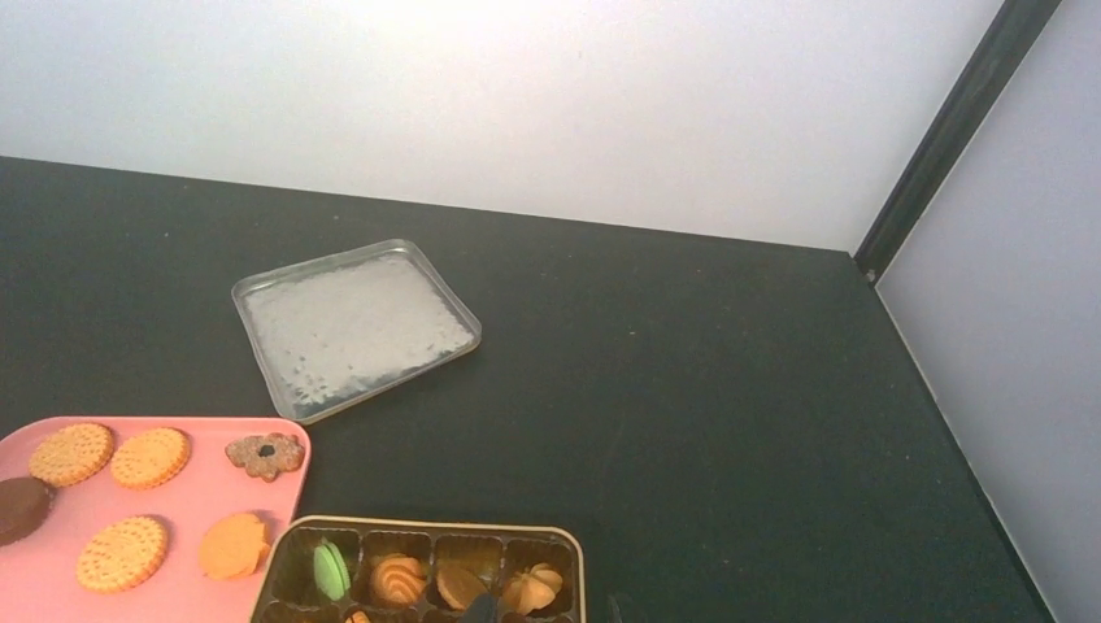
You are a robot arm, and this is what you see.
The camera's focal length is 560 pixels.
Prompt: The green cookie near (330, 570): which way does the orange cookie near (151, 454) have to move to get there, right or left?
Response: Right

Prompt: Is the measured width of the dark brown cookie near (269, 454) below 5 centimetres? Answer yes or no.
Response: Yes

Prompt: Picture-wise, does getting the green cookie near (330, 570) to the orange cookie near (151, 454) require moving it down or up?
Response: Up

